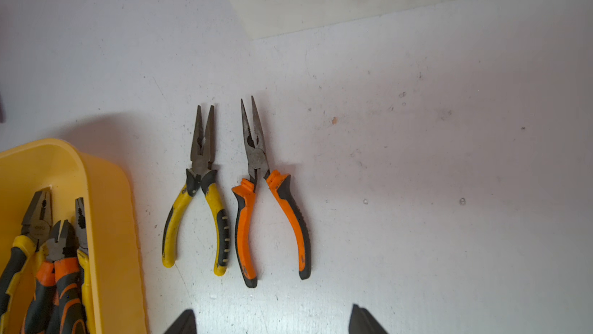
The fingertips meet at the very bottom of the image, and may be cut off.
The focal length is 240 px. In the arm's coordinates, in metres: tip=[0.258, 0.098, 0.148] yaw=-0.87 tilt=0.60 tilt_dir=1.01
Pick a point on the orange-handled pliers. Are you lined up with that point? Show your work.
Orange-handled pliers: at (258, 167)
Going straight down, the gripper lands at: (309, 261)
Error right in the picture ≈ -0.048 m
Error up in the picture ≈ 0.080 m
Picture right, in the arm's axes = (cos(yaw), sin(yaw)) = (cos(-0.87), sin(-0.87)) = (0.645, -0.764)
Picture up, in the arm's axes = (-sin(yaw), cos(yaw)) = (0.764, 0.645)
Move = error right × picture right + error up × picture up = -0.048 × (0.645, -0.764) + 0.080 × (0.764, 0.645) = (0.030, 0.088) m
Target = tip + move = (0.258, 0.098) + (0.030, 0.088) = (0.288, 0.186) m
Distance to move = √(0.030² + 0.088²) = 0.093 m
Lined up (within 0.02 m)? 0.093 ≥ 0.02, so no
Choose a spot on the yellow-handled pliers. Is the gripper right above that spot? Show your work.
Yellow-handled pliers: at (201, 176)
Going straight down, the gripper lands at: (309, 261)
Error right in the picture ≈ -0.114 m
Error up in the picture ≈ 0.075 m
Picture right, in the arm's axes = (cos(yaw), sin(yaw)) = (cos(-0.87), sin(-0.87)) = (0.645, -0.764)
Picture up, in the arm's axes = (-sin(yaw), cos(yaw)) = (0.764, 0.645)
Move = error right × picture right + error up × picture up = -0.114 × (0.645, -0.764) + 0.075 × (0.764, 0.645) = (-0.016, 0.135) m
Target = tip + move = (0.258, 0.098) + (-0.016, 0.135) = (0.242, 0.233) m
Distance to move = √((-0.016)² + 0.135²) = 0.136 m
Lined up (within 0.02 m)? 0.136 ≥ 0.02, so no
